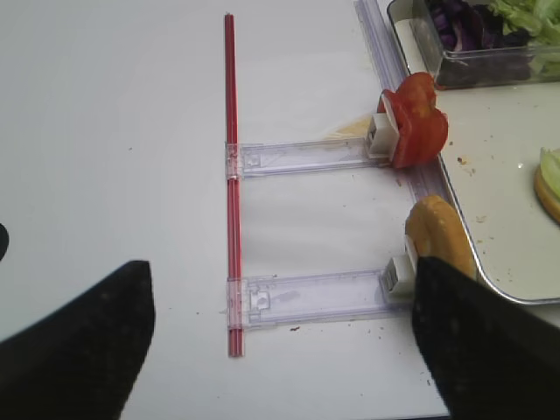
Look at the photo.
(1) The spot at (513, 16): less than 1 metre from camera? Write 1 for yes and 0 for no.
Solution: 1
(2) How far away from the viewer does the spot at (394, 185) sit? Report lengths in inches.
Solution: About 15.1 inches.
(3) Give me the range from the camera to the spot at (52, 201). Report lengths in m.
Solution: About 0.380 metres from the camera.
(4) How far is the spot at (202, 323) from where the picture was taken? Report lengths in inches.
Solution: Its depth is about 12.6 inches.
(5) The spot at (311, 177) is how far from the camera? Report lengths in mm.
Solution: Looks like 392 millimetres.
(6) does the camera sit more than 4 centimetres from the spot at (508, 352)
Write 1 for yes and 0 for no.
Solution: 1
